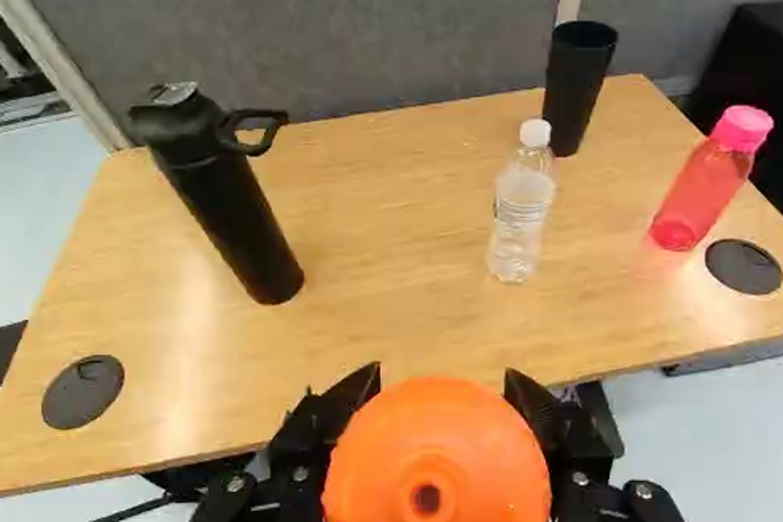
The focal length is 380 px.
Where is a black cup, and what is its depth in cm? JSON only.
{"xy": [575, 102], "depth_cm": 56.2}
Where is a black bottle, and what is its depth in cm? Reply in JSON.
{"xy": [186, 129], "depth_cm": 31.1}
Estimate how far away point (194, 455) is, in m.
0.405
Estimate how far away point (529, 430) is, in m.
0.136
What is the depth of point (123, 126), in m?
0.701
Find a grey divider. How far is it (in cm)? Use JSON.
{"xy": [314, 18], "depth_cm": 62.9}
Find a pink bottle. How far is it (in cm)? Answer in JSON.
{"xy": [720, 164], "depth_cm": 41.9}
